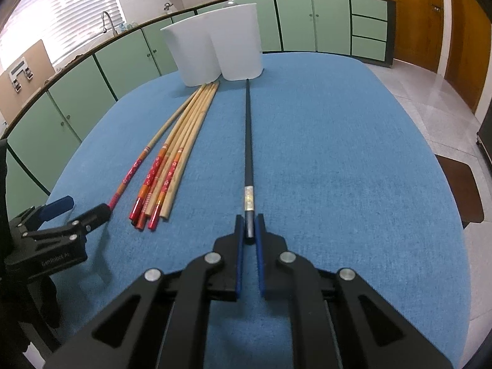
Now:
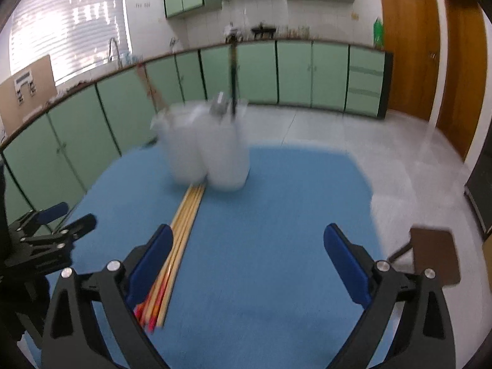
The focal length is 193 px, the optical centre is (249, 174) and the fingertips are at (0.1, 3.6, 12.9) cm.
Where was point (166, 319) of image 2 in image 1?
[175, 204]
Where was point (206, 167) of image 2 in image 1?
[219, 68]
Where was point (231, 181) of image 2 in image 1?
[247, 71]
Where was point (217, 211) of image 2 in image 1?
[233, 97]
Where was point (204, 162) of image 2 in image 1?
[217, 61]
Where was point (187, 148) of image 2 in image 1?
[199, 51]
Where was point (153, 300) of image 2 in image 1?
[159, 185]
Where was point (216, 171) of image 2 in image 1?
[231, 64]
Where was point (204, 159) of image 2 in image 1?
[218, 54]
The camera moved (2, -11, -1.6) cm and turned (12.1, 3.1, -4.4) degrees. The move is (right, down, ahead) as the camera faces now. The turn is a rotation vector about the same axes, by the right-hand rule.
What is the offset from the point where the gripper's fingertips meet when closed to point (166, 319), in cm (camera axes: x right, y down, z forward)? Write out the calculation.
Same point in image 1: (175, 204)
Lens distortion: too large to triangulate
Depth ≈ 15.5 cm
Right of the camera ≈ -9.2 cm
Down from the camera ≈ 16.1 cm
Offset = (right, down, depth) − fingertips = (-9.2, 16.1, 15.5) − (0.1, 3.6, 12.9) = (-9.3, 12.5, 2.6) cm
Between the fingers? no
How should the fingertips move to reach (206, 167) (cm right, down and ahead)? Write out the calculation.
Same point in image 1: (219, 68)
Lens distortion: too large to triangulate
Depth ≈ 32.1 cm
Right of the camera ≈ -7.3 cm
Down from the camera ≈ -1.2 cm
Offset = (right, down, depth) − fingertips = (-7.3, -1.2, 32.1) − (0.1, 3.6, 12.9) = (-7.4, -4.8, 19.2) cm
Between the fingers? no
